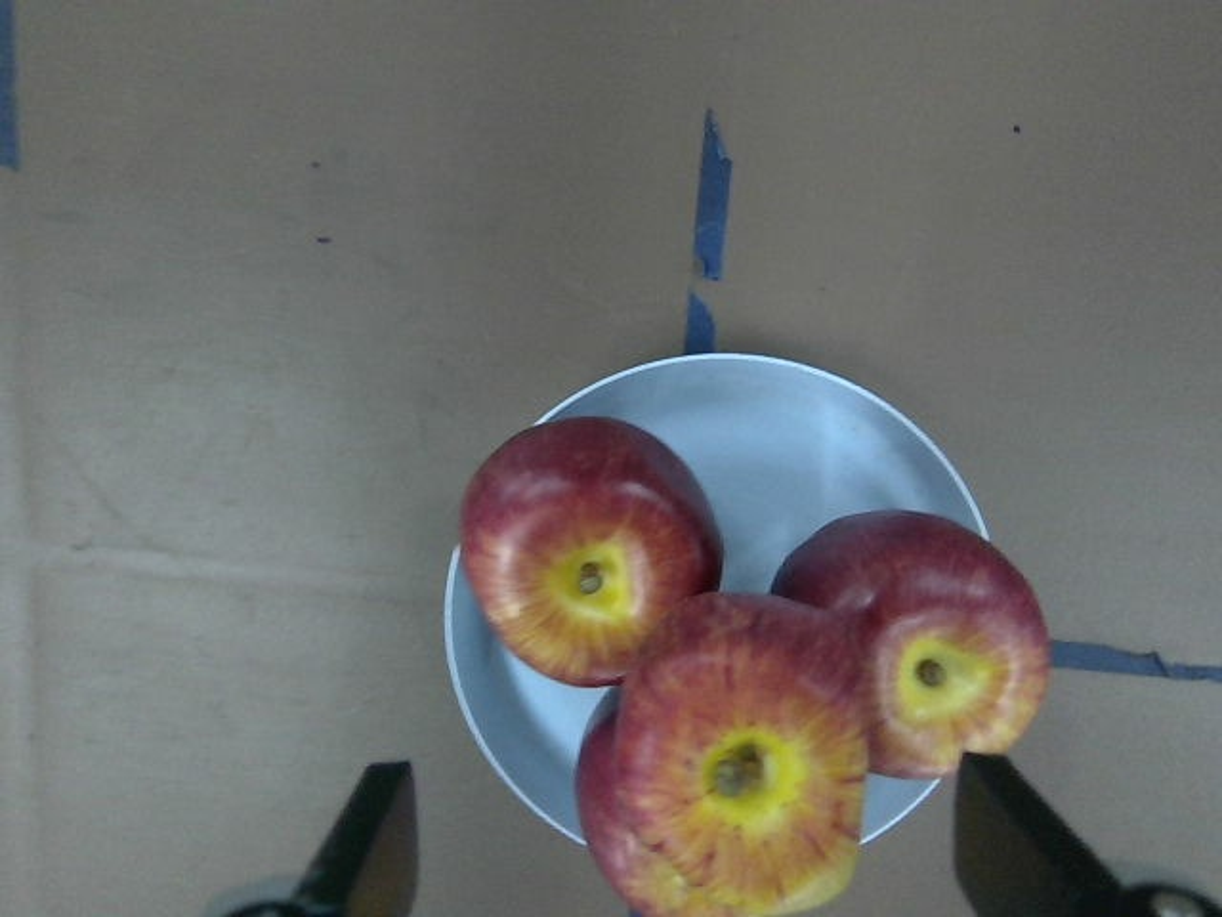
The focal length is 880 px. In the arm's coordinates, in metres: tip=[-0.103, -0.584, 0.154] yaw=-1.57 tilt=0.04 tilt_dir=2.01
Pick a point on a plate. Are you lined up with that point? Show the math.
Plate: at (802, 449)
Going straight down, the gripper lands at: (677, 711)
Gap right in the picture ≈ 0.046 m
Gap up in the picture ≈ 0.046 m
Picture right, in the arm's axes = (cos(yaw), sin(yaw)) = (cos(-1.57), sin(-1.57)) = (0.001, -1.000)
Picture up, in the arm's axes = (-sin(yaw), cos(yaw)) = (1.000, 0.001)
Move = gap right · picture right + gap up · picture up = 0.046 · (0.001, -1.000) + 0.046 · (1.000, 0.001) = (0.046, -0.046) m
Target = tip + move = (-0.103, -0.584) + (0.046, -0.046) = (-0.057, -0.630) m
Length of the move = √(0.046² + (-0.046)²) = 0.065 m
Lined up (within 0.02 m)? 0.065 ≥ 0.02, so no
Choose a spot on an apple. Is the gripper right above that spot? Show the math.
Apple: at (739, 763)
Going straight down, the gripper lands at: (677, 711)
Gap right in the picture ≈ 0.014 m
Gap up in the picture ≈ -0.013 m
Picture right, in the arm's axes = (cos(yaw), sin(yaw)) = (cos(-1.57), sin(-1.57)) = (0.001, -1.000)
Picture up, in the arm's axes = (-sin(yaw), cos(yaw)) = (1.000, 0.001)
Move = gap right · picture right + gap up · picture up = 0.014 · (0.001, -1.000) + (-0.013) · (1.000, 0.001) = (-0.013, -0.014) m
Target = tip + move = (-0.103, -0.584) + (-0.013, -0.014) = (-0.116, -0.598) m
Length of the move = √((-0.013)² + (-0.014)²) = 0.019 m
Lined up (within 0.02 m)? 0.019 < 0.02, so yes
